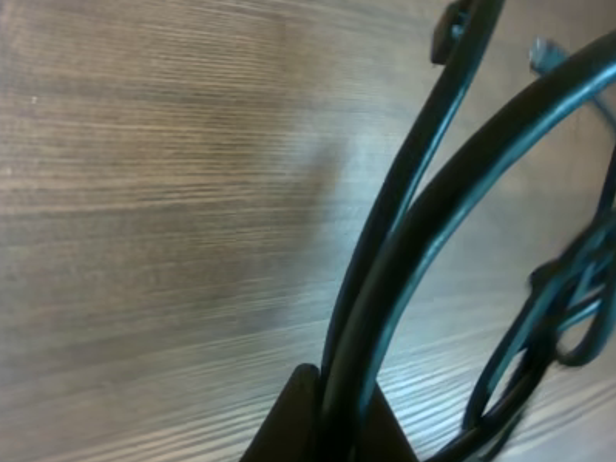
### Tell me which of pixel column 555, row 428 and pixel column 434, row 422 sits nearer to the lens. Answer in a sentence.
The closer one is pixel column 434, row 422.

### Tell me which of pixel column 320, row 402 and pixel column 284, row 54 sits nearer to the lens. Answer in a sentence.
The closer one is pixel column 320, row 402.

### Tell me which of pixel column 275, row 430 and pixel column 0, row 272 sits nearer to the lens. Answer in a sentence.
The closer one is pixel column 275, row 430.

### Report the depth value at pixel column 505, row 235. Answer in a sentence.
I'd say 414mm.

